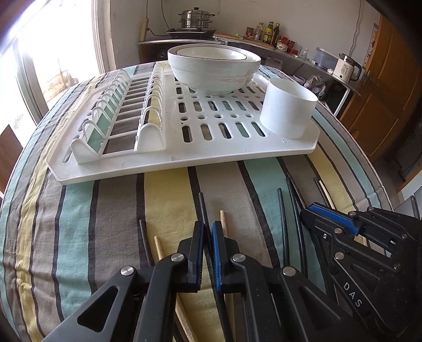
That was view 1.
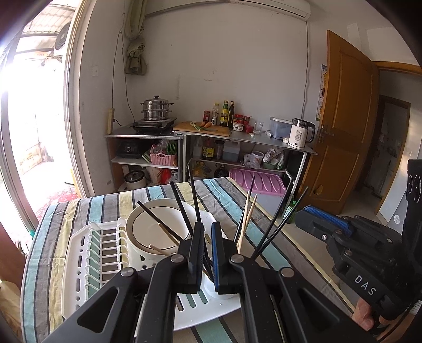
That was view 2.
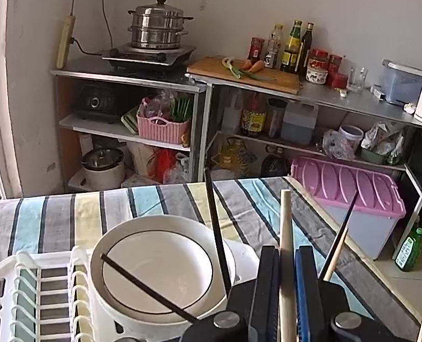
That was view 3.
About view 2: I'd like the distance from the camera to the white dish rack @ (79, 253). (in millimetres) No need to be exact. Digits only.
264

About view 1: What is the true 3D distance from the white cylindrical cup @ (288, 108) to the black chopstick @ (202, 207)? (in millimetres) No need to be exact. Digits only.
145

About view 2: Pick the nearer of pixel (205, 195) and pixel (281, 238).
pixel (281, 238)

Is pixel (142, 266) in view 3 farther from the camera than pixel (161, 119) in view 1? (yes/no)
yes

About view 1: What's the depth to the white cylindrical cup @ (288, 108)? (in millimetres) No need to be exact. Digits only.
153

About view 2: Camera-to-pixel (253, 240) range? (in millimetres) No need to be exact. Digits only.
387

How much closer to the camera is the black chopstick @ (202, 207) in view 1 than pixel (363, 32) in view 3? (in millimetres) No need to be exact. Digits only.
1249

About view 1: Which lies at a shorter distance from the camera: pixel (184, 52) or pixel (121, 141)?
pixel (121, 141)

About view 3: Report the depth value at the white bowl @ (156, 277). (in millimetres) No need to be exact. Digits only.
350

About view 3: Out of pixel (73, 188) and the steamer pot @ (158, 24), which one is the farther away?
pixel (73, 188)

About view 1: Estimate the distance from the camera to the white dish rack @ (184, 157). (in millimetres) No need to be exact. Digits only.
156

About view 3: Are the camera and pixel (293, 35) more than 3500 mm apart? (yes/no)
no

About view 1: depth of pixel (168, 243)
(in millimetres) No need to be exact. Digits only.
120

